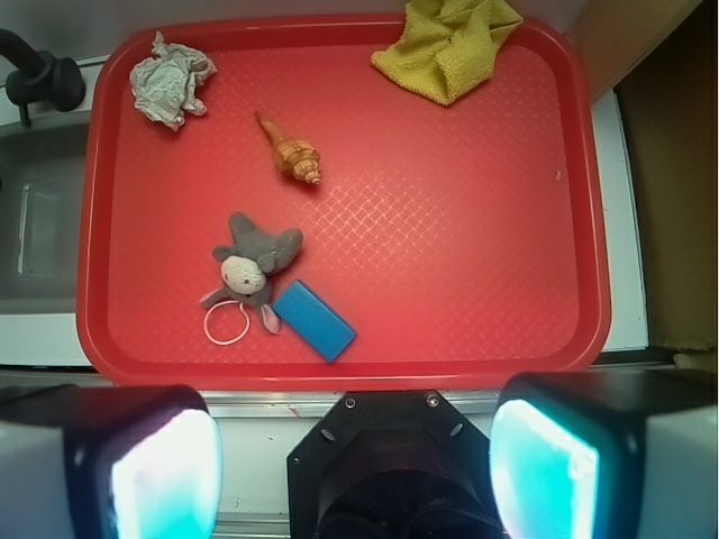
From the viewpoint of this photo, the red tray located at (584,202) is 28.3 centimeters away.
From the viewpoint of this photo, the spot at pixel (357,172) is 30.3 centimeters away.
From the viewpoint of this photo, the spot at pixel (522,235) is 29.3 centimeters away.
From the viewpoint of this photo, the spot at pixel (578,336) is 28.3 centimeters away.
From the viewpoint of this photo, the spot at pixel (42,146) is 33.9 centimeters away.
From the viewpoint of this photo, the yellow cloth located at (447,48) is 28.2 centimeters away.
